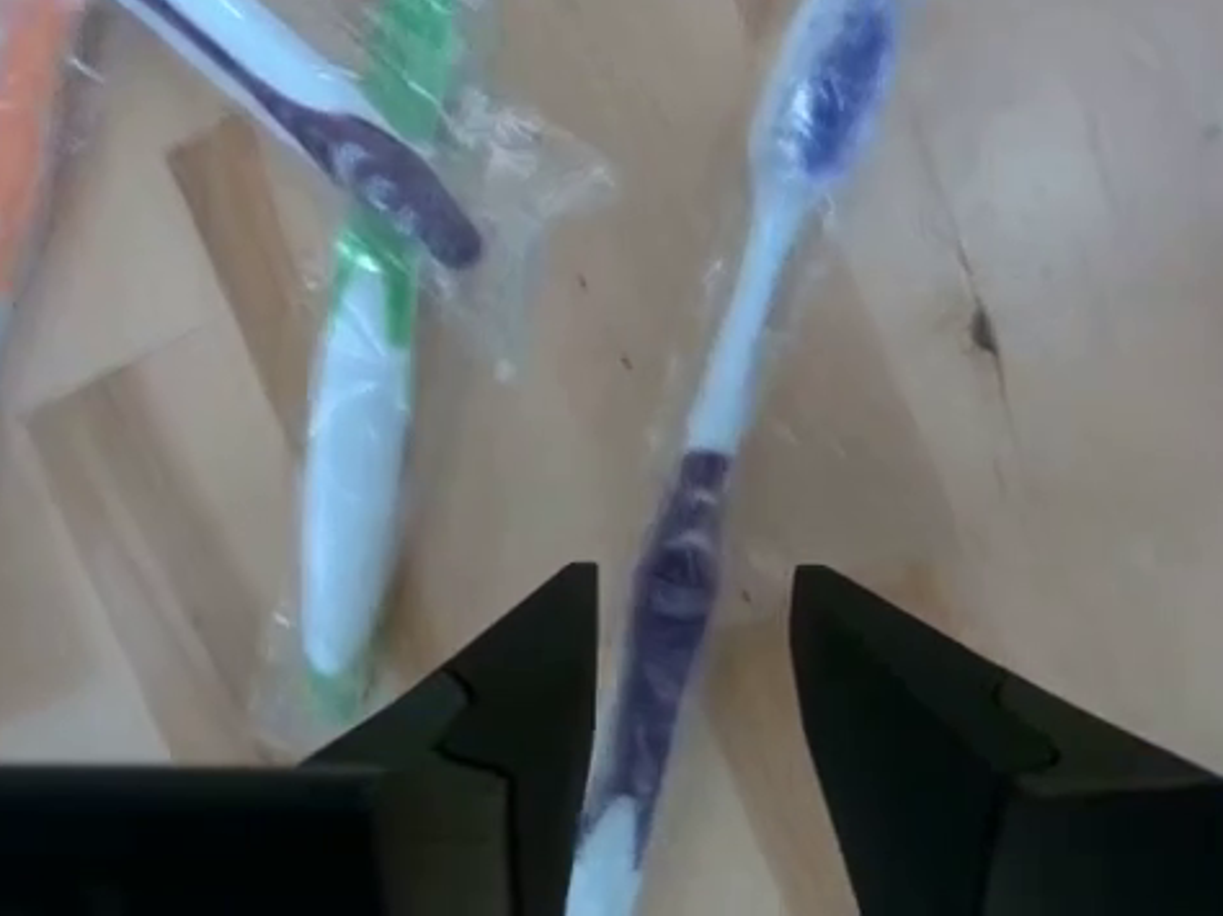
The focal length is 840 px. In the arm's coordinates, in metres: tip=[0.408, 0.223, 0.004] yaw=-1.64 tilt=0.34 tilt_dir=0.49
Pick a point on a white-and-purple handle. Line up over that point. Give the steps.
White-and-purple handle: pixel (700, 478)
Where the gripper would land: (705, 580)
Gap right in the image ~ 0.000 m
Gap up in the image ~ 0.015 m
Image right, in the arm's axes = (cos(yaw), sin(yaw)) = (cos(-1.64), sin(-1.64)) = (-0.069, -0.998)
Image up, in the arm's axes = (-sin(yaw), cos(yaw)) = (0.998, -0.069)
Move = gap right * image right + gap up * image up = 0.000 * (-0.069, -0.998) + 0.015 * (0.998, -0.069) = (0.015, -0.001) m
Target = tip + move = (0.408, 0.223) + (0.015, -0.001) = (0.423, 0.222) m
Length of the move = sqrt(0.015**2 + (-0.001)**2) = 0.015 m
Already lined up (within 0.02 m)? 0.015 < 0.02, so yes
